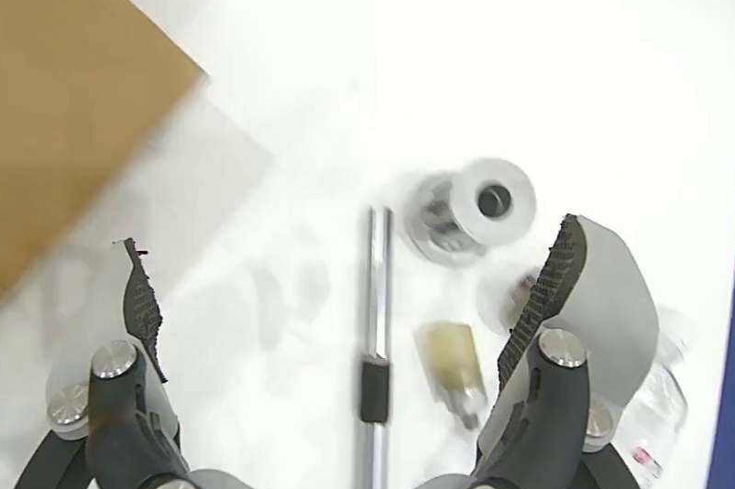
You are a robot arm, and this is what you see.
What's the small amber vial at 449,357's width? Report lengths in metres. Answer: Best guess: 0.030 metres.
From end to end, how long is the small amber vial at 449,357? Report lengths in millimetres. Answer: close to 65 millimetres
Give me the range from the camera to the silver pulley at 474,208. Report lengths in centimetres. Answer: Depth: 22.0 centimetres.
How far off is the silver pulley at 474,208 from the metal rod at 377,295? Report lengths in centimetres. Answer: Looks like 8.4 centimetres.
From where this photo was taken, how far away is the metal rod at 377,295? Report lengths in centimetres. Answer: Maybe 26.7 centimetres.
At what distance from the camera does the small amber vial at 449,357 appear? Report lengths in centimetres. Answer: Maybe 24.9 centimetres.
